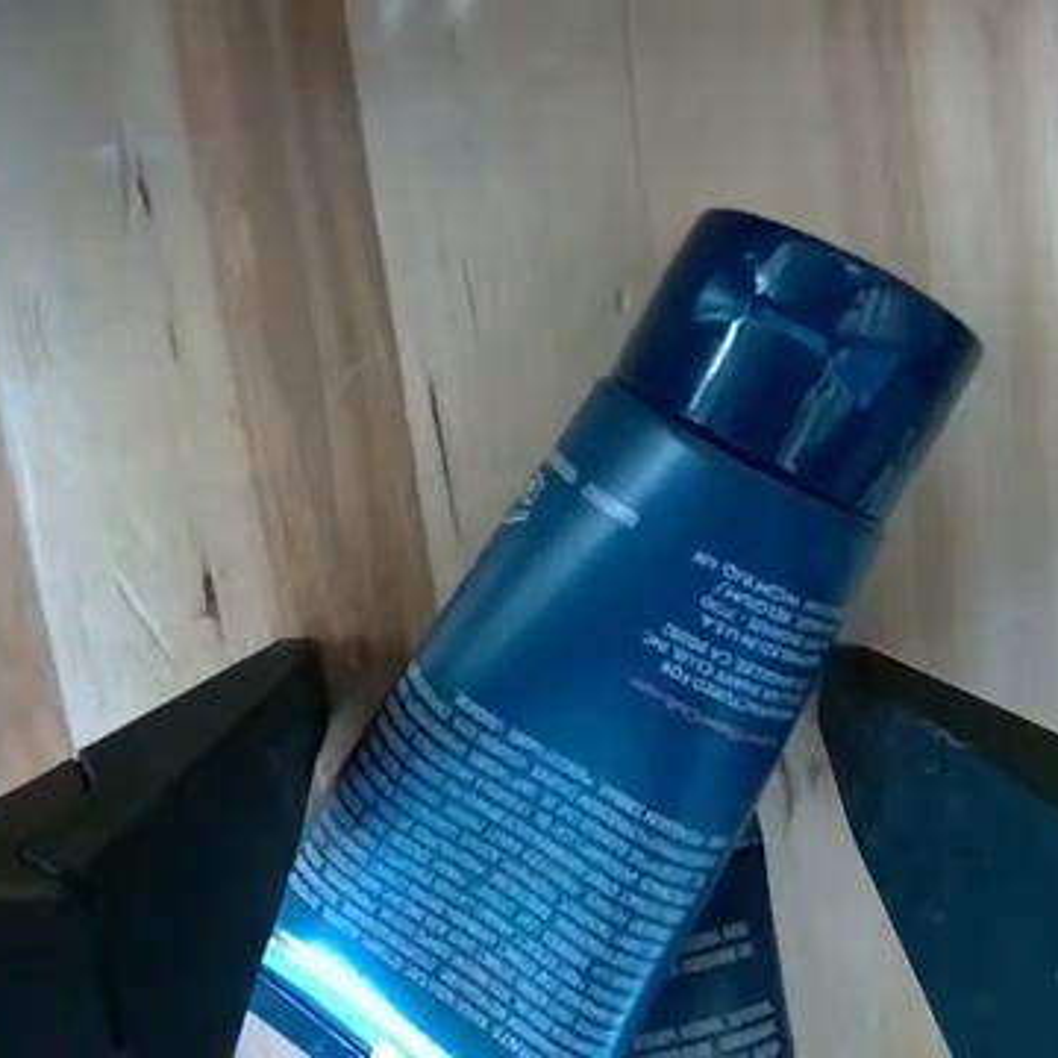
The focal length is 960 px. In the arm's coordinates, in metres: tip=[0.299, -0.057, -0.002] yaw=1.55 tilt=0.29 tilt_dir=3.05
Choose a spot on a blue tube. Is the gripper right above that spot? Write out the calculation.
Blue tube: pixel (515, 921)
Going straight down, the gripper lands at: (573, 704)
Error right in the image ≈ -0.008 m
Error up in the image ≈ -0.015 m
Image right, in the arm's axes = (cos(yaw), sin(yaw)) = (cos(1.55), sin(1.55)) = (0.021, 1.000)
Image up, in the arm's axes = (-sin(yaw), cos(yaw)) = (-1.000, 0.021)
Move = error right × image right + error up × image up = -0.008 × (0.021, 1.000) + (-0.015) × (-1.000, 0.021) = (0.015, -0.008) m
Target = tip + move = (0.299, -0.057) + (0.015, -0.008) = (0.314, -0.065) m
Distance to move = √(0.015² + (-0.008)²) = 0.017 m
Lined up (within 0.02 m)? 0.017 < 0.02, so yes
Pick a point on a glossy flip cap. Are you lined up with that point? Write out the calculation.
Glossy flip cap: pixel (794, 354)
Going straight down, the gripper lands at: (573, 704)
Error right in the image ≈ 0.015 m
Error up in the image ≈ 0.035 m
Image right, in the arm's axes = (cos(yaw), sin(yaw)) = (cos(1.55), sin(1.55)) = (0.021, 1.000)
Image up, in the arm's axes = (-sin(yaw), cos(yaw)) = (-1.000, 0.021)
Move = error right × image right + error up × image up = 0.015 × (0.021, 1.000) + 0.035 × (-1.000, 0.021) = (-0.035, 0.016) m
Target = tip + move = (0.299, -0.057) + (-0.035, 0.016) = (0.264, -0.041) m
Distance to move = √((-0.035)² + 0.016²) = 0.038 m
Lined up (within 0.02 m)? 0.038 ≥ 0.02, so no
